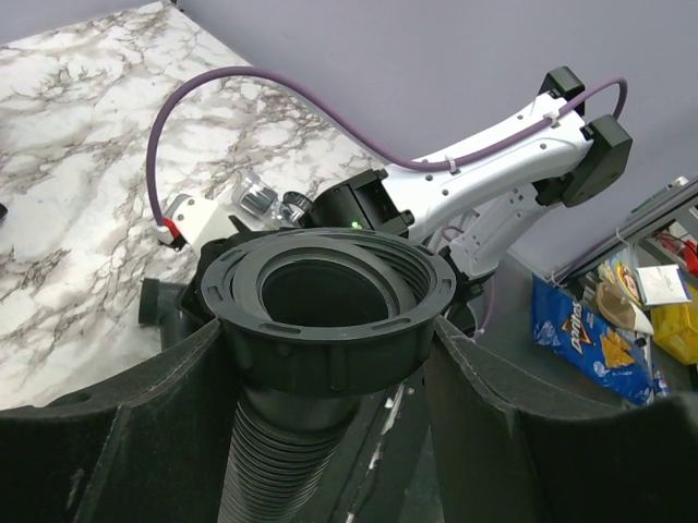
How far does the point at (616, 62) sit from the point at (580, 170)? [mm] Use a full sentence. In the real scene, the point at (580, 170) and the point at (616, 62) are separated by 419 mm, point to point.
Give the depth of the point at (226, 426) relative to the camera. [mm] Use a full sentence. The range from the camera to the point at (226, 426) is 123 mm.
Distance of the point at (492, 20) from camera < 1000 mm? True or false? True.
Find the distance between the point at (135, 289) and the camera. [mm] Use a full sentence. Looking through the camera, the point at (135, 289) is about 546 mm away.
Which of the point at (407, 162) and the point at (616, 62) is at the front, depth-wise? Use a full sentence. Of the point at (407, 162) and the point at (616, 62), the shallower in depth is the point at (407, 162).
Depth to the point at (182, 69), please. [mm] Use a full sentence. In camera coordinates, the point at (182, 69) has a depth of 800 mm.
